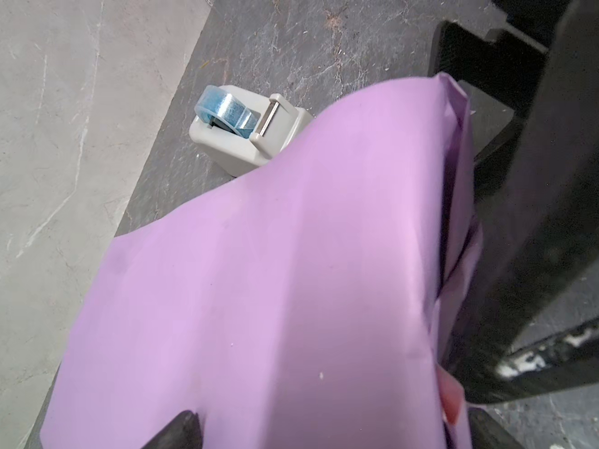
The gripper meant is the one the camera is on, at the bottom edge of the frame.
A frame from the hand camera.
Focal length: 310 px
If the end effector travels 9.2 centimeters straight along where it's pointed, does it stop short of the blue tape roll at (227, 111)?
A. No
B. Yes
B
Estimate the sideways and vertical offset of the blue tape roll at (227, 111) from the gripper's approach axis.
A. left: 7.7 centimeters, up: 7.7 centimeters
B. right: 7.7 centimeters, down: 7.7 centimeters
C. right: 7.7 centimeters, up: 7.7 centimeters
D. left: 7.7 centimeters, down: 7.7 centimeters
A
